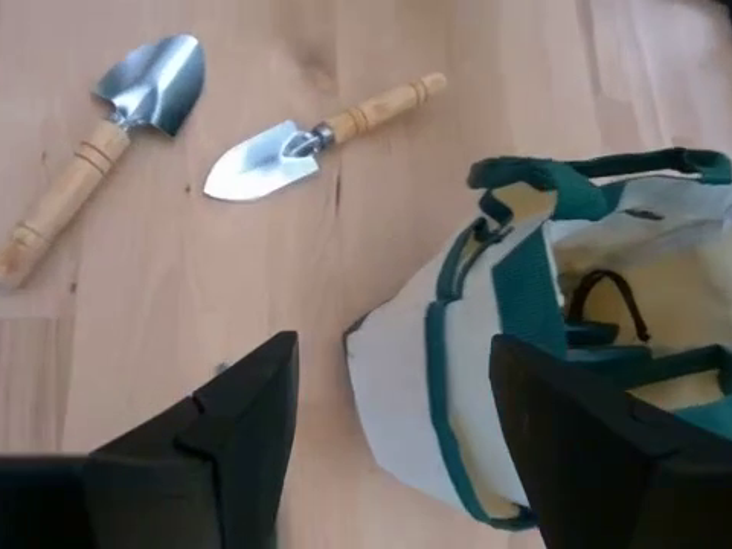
Prompt: For the log: distance between the wooden-handled trowels near (319,141) and pixel (298,444)?
A: 11.9 cm
B: 17.6 cm
Response: B

Prompt: What's the additional depth of pixel (488,107) compared with the wooden-handled trowels near (319,141)?
A: 2.8 cm
B: 7.1 cm
C: 4.4 cm
D: 11.2 cm
Response: B

Prompt: Let me know whether the bag near (618,336) is farther from the camera than 40 cm.
A: No
B: Yes
Response: A

Prompt: Which is the more faraway one, pixel (282,237) or pixel (479,156)?
A: pixel (479,156)
B: pixel (282,237)
Response: A

Prompt: camera to pixel (203,35) distance pls
A: 29.2 cm
B: 56.9 cm
Response: A

